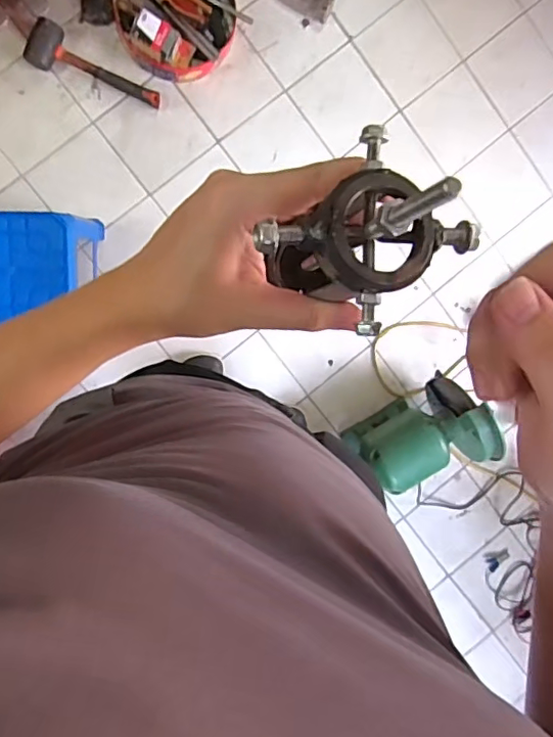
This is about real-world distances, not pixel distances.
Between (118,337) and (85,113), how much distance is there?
1.16 metres

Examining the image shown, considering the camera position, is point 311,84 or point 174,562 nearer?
point 174,562

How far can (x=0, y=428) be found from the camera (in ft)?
0.98

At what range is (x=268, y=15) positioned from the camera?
1.28 meters

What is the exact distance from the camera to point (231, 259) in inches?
10.55

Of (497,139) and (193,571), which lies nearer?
(193,571)

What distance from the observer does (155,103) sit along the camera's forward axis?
1.24m

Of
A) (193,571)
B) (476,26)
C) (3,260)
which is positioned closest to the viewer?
(193,571)

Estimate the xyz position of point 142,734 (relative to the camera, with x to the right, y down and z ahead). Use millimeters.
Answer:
(-30, 82, 128)

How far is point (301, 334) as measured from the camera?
1.35 m

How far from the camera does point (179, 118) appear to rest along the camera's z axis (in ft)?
4.21

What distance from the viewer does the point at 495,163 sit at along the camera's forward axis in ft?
4.60

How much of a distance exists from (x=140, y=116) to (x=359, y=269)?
1.22m

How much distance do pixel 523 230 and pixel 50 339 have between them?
1382 millimetres

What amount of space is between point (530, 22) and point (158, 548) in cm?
164.5

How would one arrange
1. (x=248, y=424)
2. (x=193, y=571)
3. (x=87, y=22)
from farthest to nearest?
1. (x=87, y=22)
2. (x=248, y=424)
3. (x=193, y=571)

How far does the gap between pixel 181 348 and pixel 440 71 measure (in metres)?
0.90

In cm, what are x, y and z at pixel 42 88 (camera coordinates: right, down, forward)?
(-51.3, -61.3, 121.8)

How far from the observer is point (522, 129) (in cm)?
140.5

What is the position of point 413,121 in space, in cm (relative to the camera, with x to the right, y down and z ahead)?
(32.6, -59.1, 135.9)

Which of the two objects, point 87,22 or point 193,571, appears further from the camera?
point 87,22

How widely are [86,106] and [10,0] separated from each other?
0.820 feet

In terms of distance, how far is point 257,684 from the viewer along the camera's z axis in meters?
0.15
